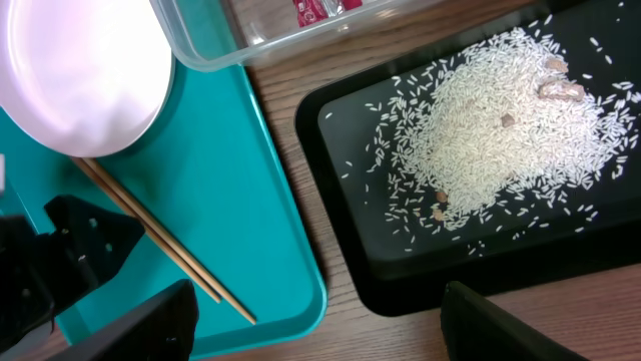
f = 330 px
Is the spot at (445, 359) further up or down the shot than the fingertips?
Down.
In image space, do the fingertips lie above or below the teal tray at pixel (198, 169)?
Below.
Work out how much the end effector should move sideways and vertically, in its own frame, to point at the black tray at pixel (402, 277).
0.074 m right; 0.129 m down.
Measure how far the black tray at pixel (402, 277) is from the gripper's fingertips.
About 0.216 m.
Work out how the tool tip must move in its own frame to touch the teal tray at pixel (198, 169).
0.110 m left; 0.045 m down; 0.202 m forward.
